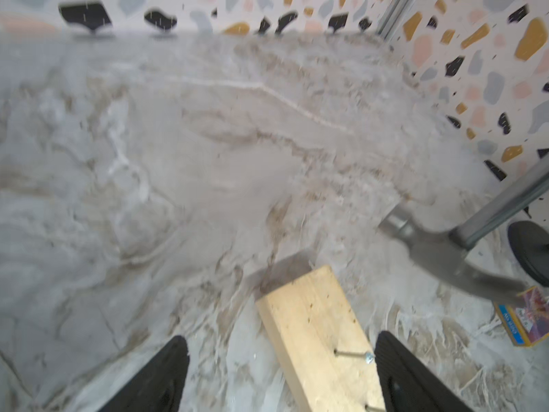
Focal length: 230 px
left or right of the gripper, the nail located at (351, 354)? right
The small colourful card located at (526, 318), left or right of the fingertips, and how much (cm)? 35.2 cm right
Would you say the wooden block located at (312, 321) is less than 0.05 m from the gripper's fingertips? no
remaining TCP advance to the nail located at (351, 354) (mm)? roughly 74 mm
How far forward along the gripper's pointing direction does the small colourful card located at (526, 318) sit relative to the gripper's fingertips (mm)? roughly 170 mm
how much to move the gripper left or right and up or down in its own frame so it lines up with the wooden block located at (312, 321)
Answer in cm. 2.9 cm right / 9.5 cm down
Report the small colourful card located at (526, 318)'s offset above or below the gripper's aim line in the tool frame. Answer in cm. 18.5 cm down
